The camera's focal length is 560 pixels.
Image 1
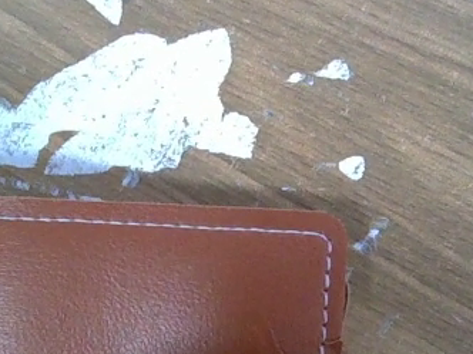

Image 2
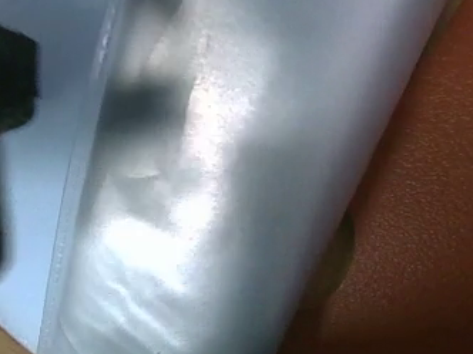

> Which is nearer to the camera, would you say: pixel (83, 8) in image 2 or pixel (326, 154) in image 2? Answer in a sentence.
Looking at pixel (83, 8) in image 2 and pixel (326, 154) in image 2, what sits nearer the lens is pixel (326, 154) in image 2.
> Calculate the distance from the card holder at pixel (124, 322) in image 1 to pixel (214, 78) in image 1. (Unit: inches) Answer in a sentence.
The real-world distance between the card holder at pixel (124, 322) in image 1 and pixel (214, 78) in image 1 is approximately 1.9in.
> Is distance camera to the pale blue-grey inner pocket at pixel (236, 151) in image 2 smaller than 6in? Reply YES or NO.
YES
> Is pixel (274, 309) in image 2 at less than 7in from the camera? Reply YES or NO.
YES
